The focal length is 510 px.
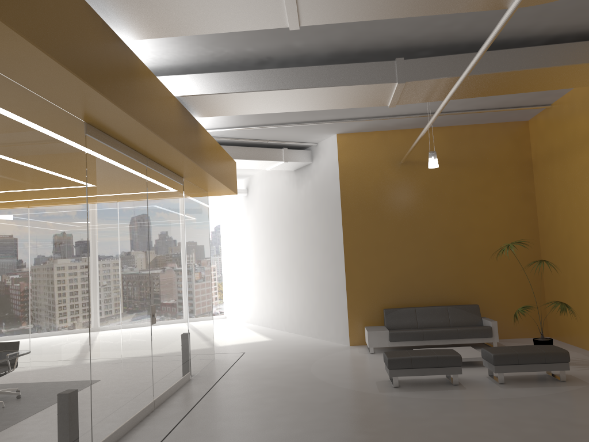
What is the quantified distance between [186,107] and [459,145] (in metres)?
6.17

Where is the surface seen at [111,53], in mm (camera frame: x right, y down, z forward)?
(-1652, -1512, 4614)

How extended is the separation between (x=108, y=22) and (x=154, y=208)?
2801 mm

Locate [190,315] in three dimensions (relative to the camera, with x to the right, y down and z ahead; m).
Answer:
(-1.72, 1.55, 8.42)

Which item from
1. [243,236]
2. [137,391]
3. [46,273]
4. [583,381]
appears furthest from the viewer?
[243,236]

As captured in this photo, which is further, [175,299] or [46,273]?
[175,299]

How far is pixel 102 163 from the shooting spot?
5458 mm

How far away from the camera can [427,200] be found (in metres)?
10.8

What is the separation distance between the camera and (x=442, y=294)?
10579 mm

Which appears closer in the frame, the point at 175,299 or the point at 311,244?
the point at 175,299

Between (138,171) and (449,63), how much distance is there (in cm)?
421

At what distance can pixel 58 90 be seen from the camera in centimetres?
420

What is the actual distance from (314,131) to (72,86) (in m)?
6.98

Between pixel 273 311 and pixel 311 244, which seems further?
pixel 273 311

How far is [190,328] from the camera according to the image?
27.5ft

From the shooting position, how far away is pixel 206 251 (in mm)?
9830

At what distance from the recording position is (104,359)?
5233 millimetres

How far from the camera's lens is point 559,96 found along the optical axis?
921 cm

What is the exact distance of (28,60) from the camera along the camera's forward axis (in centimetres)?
359

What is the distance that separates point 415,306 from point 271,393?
4.57 metres

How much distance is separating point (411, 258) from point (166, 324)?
5531 mm

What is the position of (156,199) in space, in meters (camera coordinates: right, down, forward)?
(-1.93, -0.29, 7.13)

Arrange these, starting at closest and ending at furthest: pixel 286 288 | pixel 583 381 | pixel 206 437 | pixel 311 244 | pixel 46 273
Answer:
pixel 46 273 → pixel 206 437 → pixel 583 381 → pixel 311 244 → pixel 286 288
